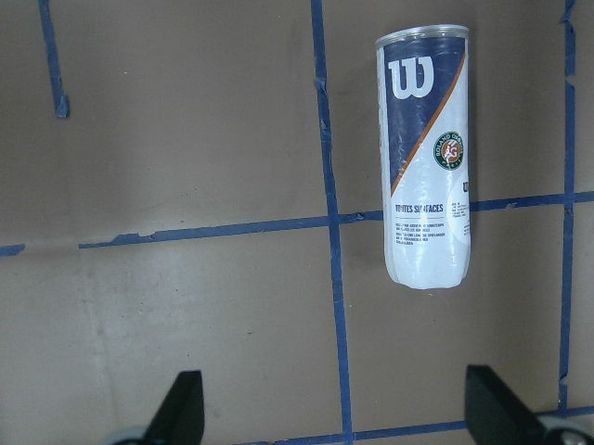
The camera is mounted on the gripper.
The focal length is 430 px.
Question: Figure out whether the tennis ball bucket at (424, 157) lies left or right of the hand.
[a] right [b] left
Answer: a

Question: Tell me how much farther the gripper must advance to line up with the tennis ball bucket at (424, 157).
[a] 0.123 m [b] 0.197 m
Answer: b

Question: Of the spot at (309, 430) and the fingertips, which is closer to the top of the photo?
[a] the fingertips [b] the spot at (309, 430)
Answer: a

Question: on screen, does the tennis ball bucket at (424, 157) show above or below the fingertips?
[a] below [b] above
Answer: b

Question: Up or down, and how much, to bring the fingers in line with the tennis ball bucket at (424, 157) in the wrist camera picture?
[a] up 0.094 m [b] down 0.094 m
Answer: a

